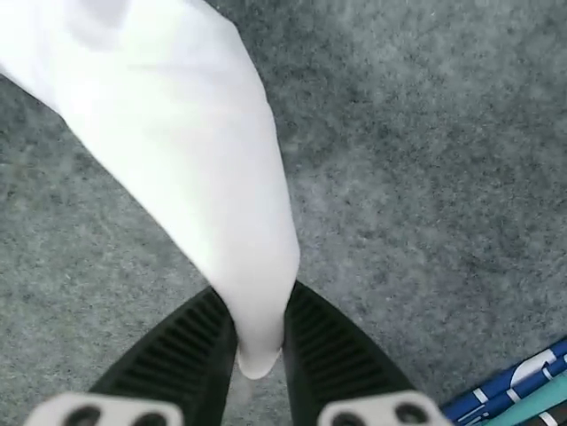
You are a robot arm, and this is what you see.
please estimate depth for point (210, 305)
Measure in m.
0.112 meters
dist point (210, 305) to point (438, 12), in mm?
158 millimeters
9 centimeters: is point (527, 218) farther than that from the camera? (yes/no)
Yes
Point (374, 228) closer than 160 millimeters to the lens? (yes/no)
No
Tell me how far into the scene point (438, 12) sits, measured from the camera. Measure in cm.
17.7 centimeters
